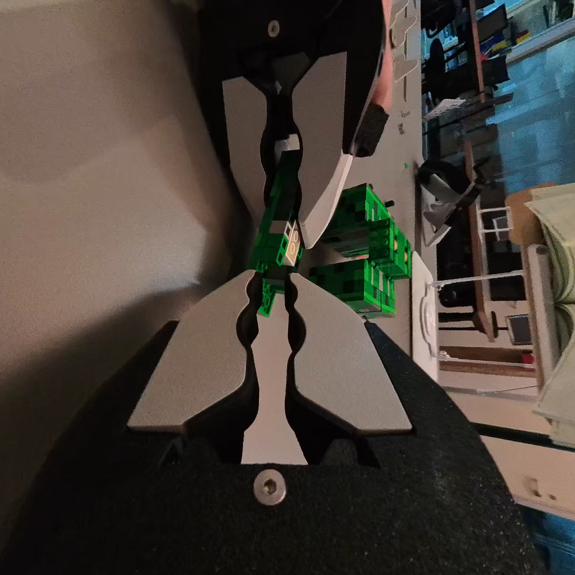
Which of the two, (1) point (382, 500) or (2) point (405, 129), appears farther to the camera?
(2) point (405, 129)

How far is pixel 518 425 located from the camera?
2.942 m

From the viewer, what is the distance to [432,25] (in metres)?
3.190

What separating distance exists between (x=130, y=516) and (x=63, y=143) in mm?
128

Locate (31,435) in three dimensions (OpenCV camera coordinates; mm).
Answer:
(-87, 50, 87)

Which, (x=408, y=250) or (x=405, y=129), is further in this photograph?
(x=405, y=129)

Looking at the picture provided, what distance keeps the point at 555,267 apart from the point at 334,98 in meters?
0.437

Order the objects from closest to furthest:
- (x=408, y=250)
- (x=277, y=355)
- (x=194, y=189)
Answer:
(x=194, y=189), (x=277, y=355), (x=408, y=250)

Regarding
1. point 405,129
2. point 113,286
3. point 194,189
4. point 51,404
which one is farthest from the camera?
point 405,129

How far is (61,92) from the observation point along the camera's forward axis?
0.350ft

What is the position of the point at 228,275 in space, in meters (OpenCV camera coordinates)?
(-0.036, -0.006, 0.165)

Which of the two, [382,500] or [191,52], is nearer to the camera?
[382,500]

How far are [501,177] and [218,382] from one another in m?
5.155

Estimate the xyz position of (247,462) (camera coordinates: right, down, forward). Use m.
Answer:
(-0.025, 0.105, 0.161)

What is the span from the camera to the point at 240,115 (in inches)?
5.98

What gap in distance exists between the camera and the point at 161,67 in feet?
0.472

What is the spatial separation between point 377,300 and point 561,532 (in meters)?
3.975

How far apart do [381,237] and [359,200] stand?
37 mm

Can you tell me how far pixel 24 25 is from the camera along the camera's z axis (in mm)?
99

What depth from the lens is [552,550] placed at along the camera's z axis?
8.323 ft

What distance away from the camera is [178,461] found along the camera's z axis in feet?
0.195

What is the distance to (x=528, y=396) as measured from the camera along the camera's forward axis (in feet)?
9.593

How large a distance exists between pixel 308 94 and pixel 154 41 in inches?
3.34
